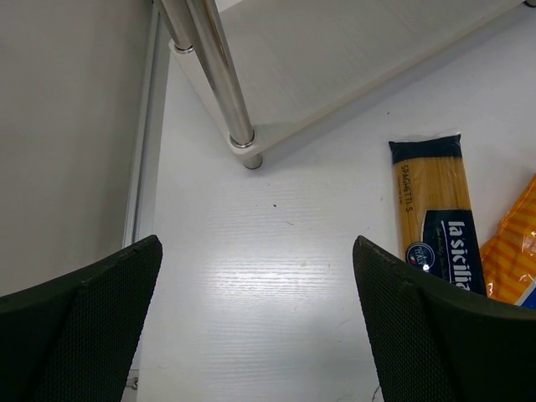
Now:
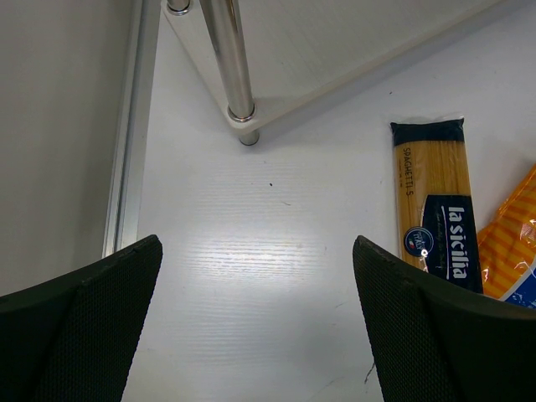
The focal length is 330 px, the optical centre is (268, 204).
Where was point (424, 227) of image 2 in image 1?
[424, 242]
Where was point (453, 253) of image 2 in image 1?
[455, 267]
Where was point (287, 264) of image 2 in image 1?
[292, 282]
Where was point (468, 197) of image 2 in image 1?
[468, 211]
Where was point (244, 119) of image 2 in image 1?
[246, 145]
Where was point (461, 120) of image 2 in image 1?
[458, 136]
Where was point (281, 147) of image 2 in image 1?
[284, 170]
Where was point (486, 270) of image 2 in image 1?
[490, 283]
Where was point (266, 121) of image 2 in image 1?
[266, 146]
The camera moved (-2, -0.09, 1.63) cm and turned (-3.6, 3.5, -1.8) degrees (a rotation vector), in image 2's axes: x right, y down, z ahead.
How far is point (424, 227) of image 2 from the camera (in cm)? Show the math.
Same point in image 1: (424, 242)
Lens distortion: small
Corrected for the turn = (424, 242) rotated by (3.6, -3.5, 1.8) degrees = (398, 225)
Shift in x = 398 - 424 = -26 px
Pixels from centre = 398 - 268 = 130 px
Depth = (focal length · move right - pixels from centre · move ahead) / shift = (330 · (-2) - 130 · 1.63) / (-26) = (-660 - 211.9) / (-26) = -871.9 / (-26) = 33.5 cm
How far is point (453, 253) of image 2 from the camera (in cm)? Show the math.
Same point in image 1: (455, 267)
Lens distortion: small
Corrected for the turn = (455, 267) rotated by (3.6, -3.5, 1.8) degrees = (426, 249)
Shift in x = 426 - 453 = -27 px
Pixels from centre = 426 - 268 = 158 px
Depth = (focal length · move right - pixels from centre · move ahead) / shift = (330 · (-2) - 158 · 1.63) / (-27) = (-660 - 257.54) / (-27) = -917.54 / (-27) = 34.0 cm
